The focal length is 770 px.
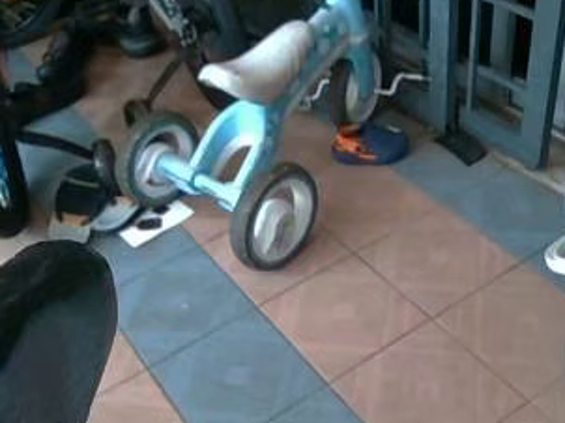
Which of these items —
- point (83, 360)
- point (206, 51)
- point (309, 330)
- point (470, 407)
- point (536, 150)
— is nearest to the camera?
point (83, 360)

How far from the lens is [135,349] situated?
1.164m

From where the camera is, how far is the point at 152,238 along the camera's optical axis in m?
1.344

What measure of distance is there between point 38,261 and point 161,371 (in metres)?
1.070

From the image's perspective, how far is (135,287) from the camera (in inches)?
49.71

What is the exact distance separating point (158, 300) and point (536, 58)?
0.719 m

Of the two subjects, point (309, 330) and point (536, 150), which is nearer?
point (309, 330)

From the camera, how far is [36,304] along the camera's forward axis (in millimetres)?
78

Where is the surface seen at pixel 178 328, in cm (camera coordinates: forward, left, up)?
(118.3, 15.9, -18.0)

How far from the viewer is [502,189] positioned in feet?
4.318

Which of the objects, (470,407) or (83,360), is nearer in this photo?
(83,360)

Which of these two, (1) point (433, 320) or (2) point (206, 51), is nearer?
(1) point (433, 320)

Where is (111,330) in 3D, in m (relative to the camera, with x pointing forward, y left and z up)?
(0.105, 0.023, -0.016)

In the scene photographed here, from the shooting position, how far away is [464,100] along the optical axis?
1405 millimetres

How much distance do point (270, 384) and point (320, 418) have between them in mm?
93

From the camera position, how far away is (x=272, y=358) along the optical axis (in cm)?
111.4

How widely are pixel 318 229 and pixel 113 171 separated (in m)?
0.393

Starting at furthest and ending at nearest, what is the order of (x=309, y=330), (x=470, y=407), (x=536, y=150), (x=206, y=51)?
(x=206, y=51), (x=536, y=150), (x=309, y=330), (x=470, y=407)

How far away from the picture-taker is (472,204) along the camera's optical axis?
130.2 centimetres

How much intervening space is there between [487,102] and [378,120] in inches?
8.44

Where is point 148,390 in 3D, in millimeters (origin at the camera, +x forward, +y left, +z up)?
(1102, 191, -257)

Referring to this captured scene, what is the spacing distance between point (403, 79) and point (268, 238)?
470mm

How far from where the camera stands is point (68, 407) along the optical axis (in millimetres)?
86
